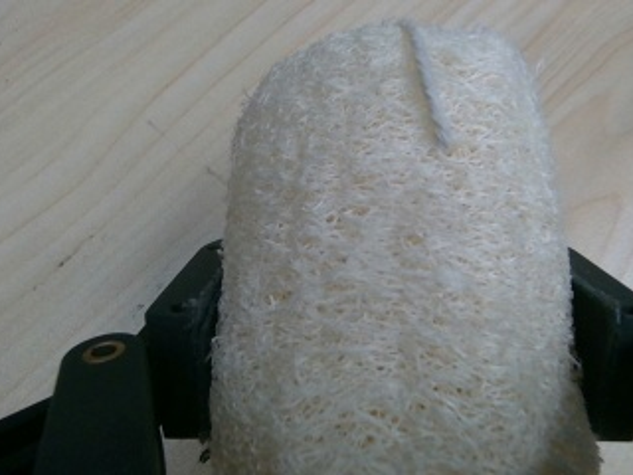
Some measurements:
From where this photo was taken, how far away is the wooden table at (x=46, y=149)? Depth: 13.4 cm.
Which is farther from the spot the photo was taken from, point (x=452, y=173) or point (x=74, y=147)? It would be point (x=74, y=147).
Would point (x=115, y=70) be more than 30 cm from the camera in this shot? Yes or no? no
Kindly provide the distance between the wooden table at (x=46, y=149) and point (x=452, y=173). roughly 12.9 cm
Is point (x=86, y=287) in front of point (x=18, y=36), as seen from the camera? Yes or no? yes
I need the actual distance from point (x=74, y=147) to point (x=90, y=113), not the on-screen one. 1.2 cm
